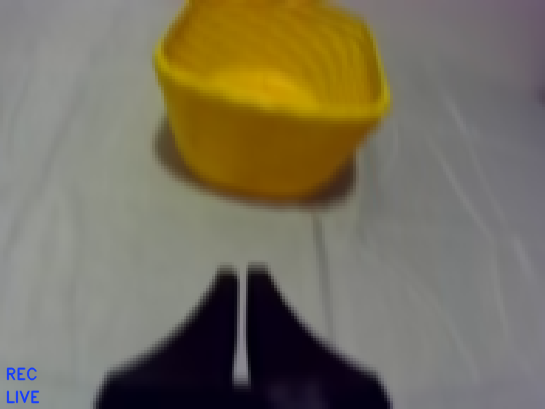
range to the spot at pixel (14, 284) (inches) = 9.8
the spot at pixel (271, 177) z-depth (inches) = 12.8
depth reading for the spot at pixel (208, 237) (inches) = 12.4
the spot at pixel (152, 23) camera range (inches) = 20.1
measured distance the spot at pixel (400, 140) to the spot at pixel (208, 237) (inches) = 10.1
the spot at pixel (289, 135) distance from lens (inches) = 11.2
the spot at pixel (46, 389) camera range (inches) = 8.3
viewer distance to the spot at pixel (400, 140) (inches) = 18.0
